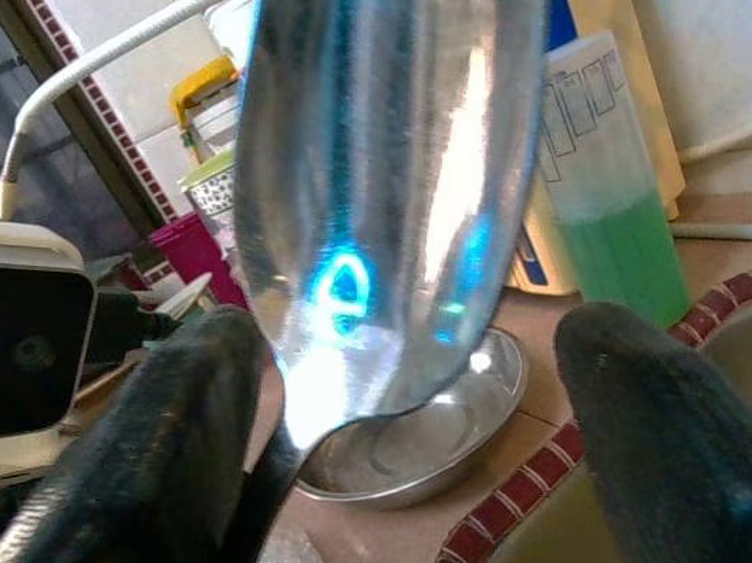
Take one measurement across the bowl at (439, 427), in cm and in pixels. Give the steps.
Actual span ≈ 13.5 cm
Endpoints: (331, 501), (527, 369)
Span in pixels = √((527 − 331)² + (501 − 369)²) = 236 px
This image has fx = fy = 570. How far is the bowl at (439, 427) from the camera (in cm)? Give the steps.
Depth = focal length × actual span ÷ span in pixels = 570 × 13.5 ÷ 236 = 32.6 cm
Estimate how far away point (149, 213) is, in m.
0.927
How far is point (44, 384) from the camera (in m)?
0.128
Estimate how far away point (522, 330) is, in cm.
41.3
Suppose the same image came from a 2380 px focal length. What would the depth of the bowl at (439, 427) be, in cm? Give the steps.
Depth = focal length × actual span ÷ span in pixels = 2380 × 13.5 ÷ 236 = 136.1 cm
